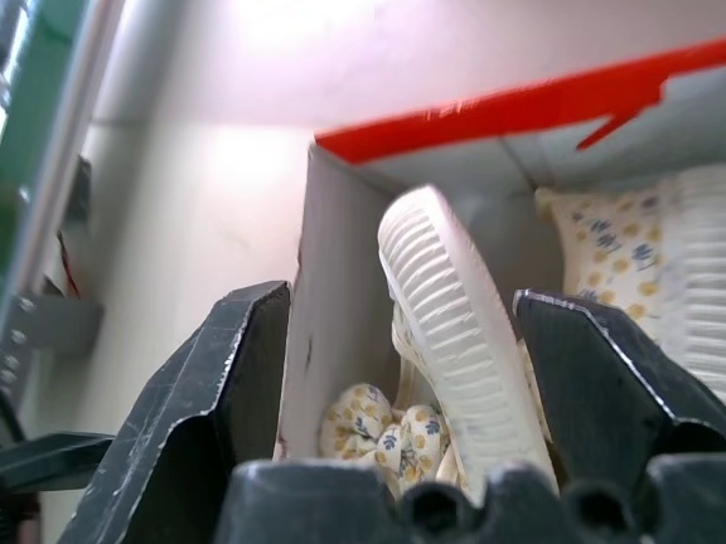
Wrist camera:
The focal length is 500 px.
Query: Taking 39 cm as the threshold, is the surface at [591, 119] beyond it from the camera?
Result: no
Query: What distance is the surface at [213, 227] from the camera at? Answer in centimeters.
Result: The surface at [213, 227] sits about 35.5 cm away.
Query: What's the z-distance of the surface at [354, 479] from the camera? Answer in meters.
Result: About 0.054 m from the camera.
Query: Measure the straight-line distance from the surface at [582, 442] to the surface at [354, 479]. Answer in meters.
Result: It comes to 0.043 m.
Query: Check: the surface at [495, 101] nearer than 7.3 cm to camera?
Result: no
